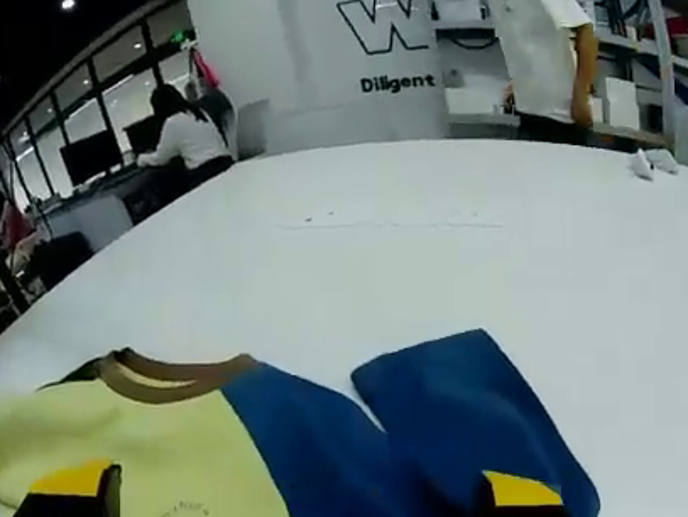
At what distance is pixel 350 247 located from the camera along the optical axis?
414 mm

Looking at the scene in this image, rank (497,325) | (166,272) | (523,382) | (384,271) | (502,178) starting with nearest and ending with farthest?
1. (523,382)
2. (497,325)
3. (384,271)
4. (166,272)
5. (502,178)

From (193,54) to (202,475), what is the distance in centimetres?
276.8

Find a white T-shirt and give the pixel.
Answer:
(536,34)

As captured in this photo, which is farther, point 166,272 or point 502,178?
point 502,178

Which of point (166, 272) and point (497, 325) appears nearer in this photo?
point (497, 325)

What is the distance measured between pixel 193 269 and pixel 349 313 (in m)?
0.247

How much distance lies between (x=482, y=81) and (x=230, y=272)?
82.11 inches

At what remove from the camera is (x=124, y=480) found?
0.163 metres

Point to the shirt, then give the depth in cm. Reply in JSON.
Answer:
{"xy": [286, 497], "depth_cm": 14.8}

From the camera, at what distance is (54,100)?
11.254 feet

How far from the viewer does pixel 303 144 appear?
117.1 cm

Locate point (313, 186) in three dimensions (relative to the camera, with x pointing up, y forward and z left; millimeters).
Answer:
(139, 676, 55)

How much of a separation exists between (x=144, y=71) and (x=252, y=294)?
4.066m

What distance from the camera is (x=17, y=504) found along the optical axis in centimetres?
12.9

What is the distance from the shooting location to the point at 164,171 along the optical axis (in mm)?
2117

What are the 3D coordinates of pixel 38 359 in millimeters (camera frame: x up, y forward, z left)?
(-112, 308, 377)

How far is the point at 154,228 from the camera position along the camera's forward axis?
669 millimetres

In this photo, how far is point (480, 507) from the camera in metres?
0.076
